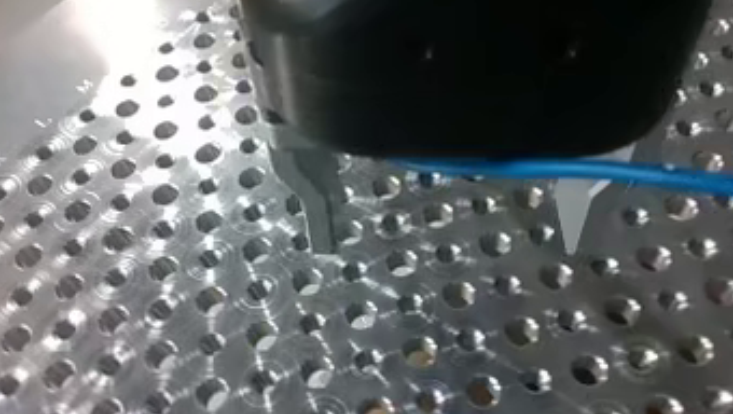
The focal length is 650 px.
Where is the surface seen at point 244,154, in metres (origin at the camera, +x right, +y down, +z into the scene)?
(-0.041, -0.018, 0.226)

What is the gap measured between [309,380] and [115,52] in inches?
6.23

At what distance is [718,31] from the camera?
230mm

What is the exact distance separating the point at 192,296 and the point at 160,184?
0.05 m

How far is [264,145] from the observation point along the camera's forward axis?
22.8 cm

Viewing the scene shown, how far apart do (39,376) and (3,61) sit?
0.14m

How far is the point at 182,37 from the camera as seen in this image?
0.26 meters

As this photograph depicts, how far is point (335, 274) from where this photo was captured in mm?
195

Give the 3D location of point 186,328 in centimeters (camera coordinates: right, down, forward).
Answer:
(-5.2, 3.5, 19.1)

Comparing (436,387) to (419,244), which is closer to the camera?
(436,387)

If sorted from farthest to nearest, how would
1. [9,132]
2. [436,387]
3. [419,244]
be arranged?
[9,132]
[419,244]
[436,387]

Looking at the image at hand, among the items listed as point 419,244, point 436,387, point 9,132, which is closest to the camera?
point 436,387

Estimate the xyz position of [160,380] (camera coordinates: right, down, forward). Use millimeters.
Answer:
(-56, 48, 183)

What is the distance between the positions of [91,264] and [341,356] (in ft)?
0.28

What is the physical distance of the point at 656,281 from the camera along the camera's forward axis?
18.0cm

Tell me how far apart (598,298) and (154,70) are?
0.18 metres

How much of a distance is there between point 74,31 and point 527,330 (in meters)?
0.21

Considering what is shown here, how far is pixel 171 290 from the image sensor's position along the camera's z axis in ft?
0.65

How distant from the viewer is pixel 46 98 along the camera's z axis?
0.827 feet

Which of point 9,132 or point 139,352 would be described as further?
point 9,132

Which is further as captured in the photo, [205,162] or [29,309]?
[205,162]

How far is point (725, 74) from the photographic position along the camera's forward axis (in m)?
0.22

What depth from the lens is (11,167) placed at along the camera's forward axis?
234mm
